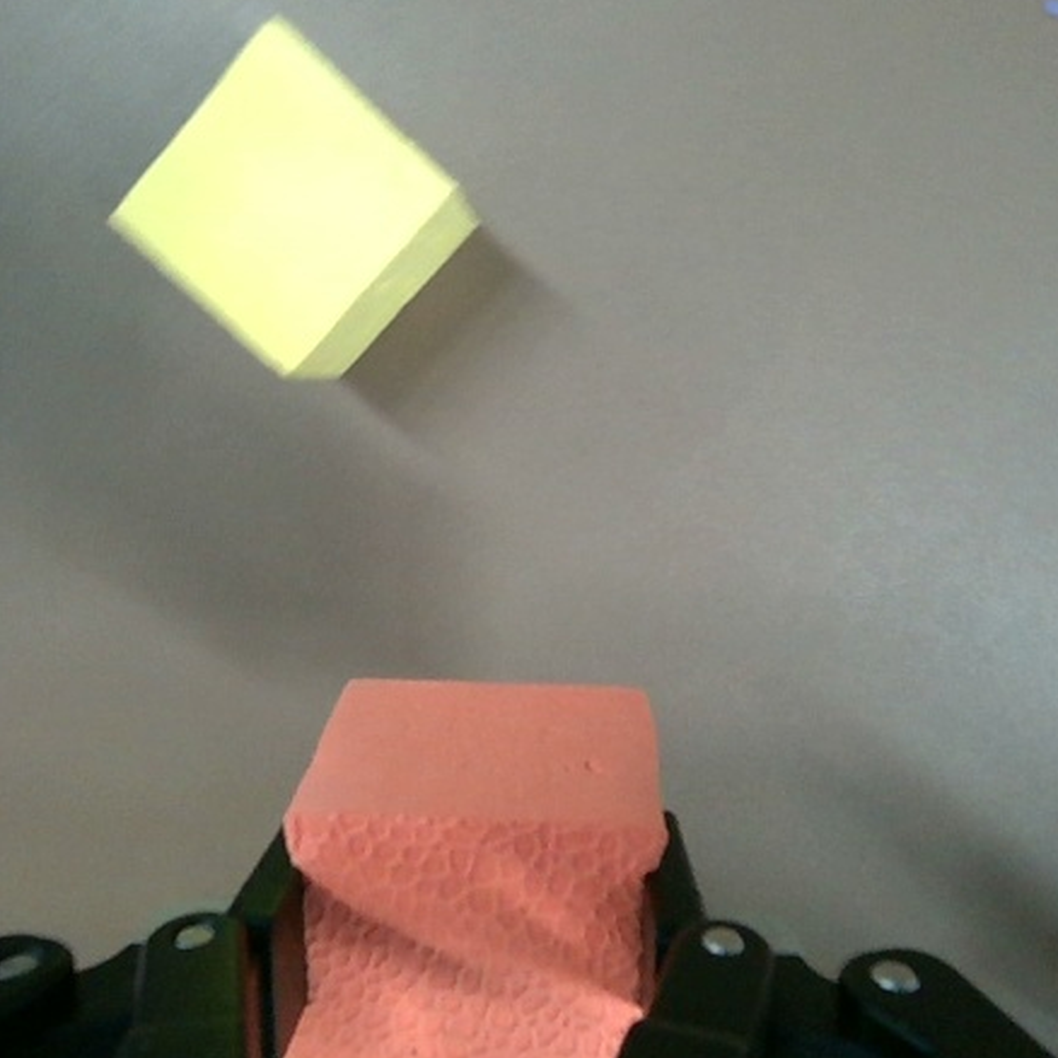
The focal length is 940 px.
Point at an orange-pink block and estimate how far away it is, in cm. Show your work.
Position in the image: (477, 836)
Opposite edges: (307, 891), (640, 895)
Size in the image = sqrt((640 - 307)^2 + (895 - 891)^2) = 333 px
True size ≈ 4.9 cm
Depth = focal length * true size / size in the image = 940 * 4.9 / 333 = 13.8 cm
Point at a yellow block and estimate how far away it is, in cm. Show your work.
Position in the image: (288, 208)
Opposite edges: (207, 308), (381, 114)
Size in the image = sqrt((381 - 207)^2 + (308 - 114)^2) = 261 px
True size ≈ 6.4 cm
Depth = focal length * true size / size in the image = 940 * 6.4 / 261 = 23.0 cm
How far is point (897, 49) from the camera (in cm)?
27.2
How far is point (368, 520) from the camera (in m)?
0.302
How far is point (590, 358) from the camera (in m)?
0.291
